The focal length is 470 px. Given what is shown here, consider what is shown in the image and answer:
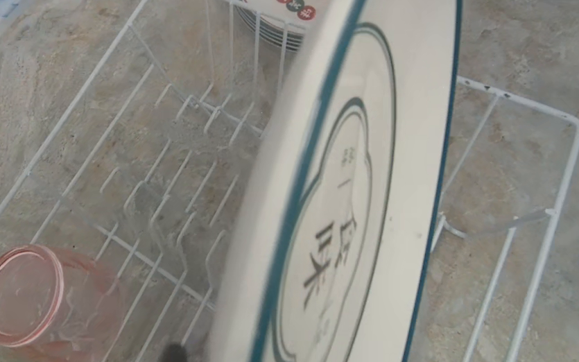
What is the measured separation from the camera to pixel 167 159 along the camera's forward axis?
45.4 centimetres

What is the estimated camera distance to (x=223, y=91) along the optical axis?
476 mm

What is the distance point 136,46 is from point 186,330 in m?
0.288

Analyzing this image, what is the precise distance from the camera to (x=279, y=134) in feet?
0.246

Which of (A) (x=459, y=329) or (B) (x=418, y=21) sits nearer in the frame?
(B) (x=418, y=21)

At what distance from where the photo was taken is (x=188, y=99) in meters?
0.470

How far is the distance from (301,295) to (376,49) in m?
0.071

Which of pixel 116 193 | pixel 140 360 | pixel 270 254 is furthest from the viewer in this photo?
pixel 116 193

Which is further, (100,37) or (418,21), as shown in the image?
(100,37)

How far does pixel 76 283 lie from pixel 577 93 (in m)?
0.444

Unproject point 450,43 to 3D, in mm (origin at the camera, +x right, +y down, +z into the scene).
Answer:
(62, -53, 197)

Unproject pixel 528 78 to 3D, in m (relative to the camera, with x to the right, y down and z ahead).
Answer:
(0.210, -0.092, 0.468)

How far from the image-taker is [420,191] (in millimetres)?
232

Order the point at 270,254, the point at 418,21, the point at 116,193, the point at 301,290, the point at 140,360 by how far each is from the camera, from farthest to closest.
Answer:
the point at 116,193 > the point at 140,360 > the point at 418,21 > the point at 301,290 > the point at 270,254

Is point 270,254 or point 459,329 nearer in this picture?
point 270,254

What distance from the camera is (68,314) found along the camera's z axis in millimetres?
312

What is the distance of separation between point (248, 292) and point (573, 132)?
452 mm

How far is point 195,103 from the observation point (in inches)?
18.57

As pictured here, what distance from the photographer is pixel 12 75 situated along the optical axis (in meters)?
0.493

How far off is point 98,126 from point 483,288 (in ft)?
1.222

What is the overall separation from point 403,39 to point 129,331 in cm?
34.1

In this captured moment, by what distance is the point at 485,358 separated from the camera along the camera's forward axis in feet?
1.309

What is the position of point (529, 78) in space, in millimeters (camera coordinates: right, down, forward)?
(211, -91, 468)
